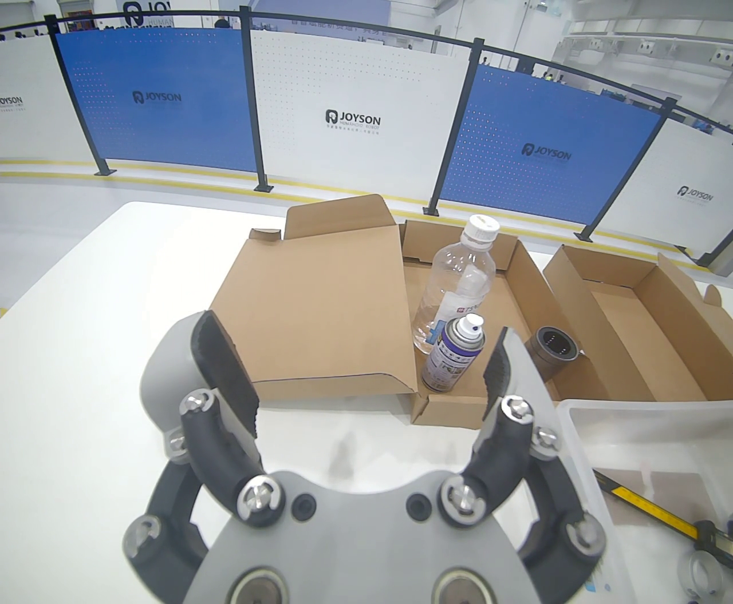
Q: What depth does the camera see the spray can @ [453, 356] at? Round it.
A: 28cm.
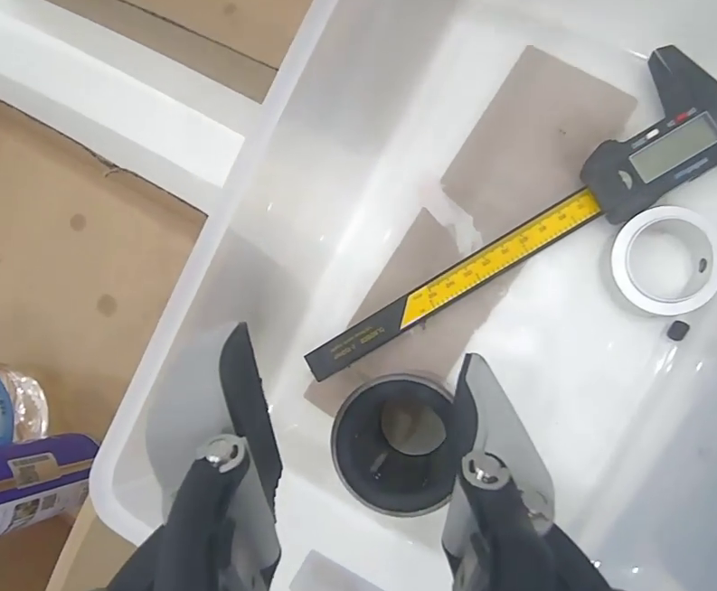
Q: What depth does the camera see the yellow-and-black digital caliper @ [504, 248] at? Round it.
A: 21cm.
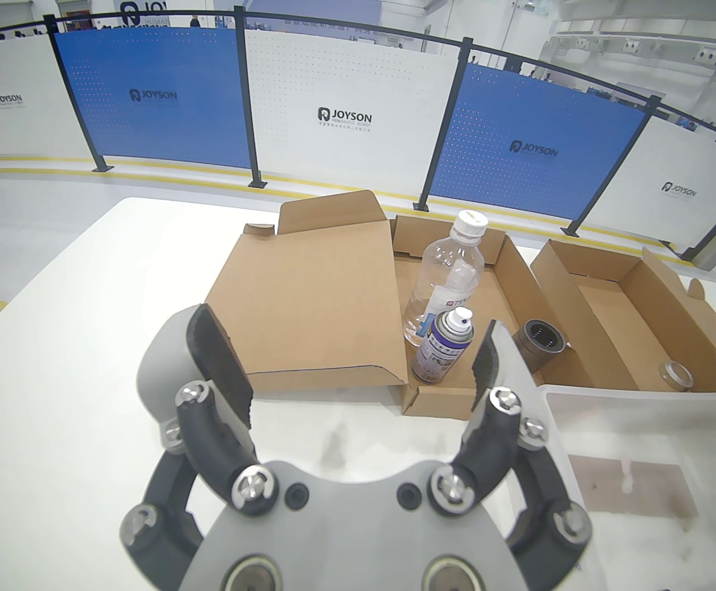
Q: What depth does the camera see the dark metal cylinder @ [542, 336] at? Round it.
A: 32cm.
